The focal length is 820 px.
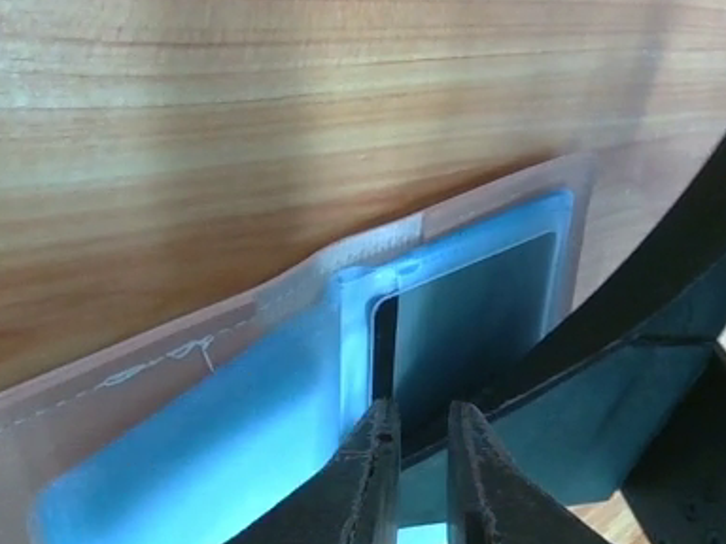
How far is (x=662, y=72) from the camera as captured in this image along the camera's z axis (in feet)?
0.719

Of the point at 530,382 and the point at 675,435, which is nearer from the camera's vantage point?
the point at 530,382

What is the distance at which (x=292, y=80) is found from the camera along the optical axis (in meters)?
0.135

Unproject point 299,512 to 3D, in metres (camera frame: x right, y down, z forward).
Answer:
(-0.007, 0.027, 0.091)

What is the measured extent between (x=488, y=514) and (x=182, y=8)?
79 mm

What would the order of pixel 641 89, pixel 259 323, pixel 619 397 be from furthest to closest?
pixel 641 89
pixel 619 397
pixel 259 323

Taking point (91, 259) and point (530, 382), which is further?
point (530, 382)

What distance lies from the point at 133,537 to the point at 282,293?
0.050m

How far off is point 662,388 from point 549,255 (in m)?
0.043

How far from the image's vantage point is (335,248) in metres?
0.155

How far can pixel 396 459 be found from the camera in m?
0.116

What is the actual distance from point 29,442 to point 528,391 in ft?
0.307

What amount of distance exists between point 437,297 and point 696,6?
11.6 cm

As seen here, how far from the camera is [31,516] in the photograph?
0.131 metres

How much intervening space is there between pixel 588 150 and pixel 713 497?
0.091 m

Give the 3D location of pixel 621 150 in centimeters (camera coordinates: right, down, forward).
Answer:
(7.1, -3.3, 22.0)

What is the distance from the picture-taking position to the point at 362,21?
0.140 m

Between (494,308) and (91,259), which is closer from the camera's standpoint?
(91,259)

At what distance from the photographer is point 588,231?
0.736 ft

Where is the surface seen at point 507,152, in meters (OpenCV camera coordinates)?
(0.033, -0.027, 0.184)

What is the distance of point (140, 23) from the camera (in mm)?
114

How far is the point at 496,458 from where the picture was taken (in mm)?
113

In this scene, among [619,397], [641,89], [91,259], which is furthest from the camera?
[641,89]
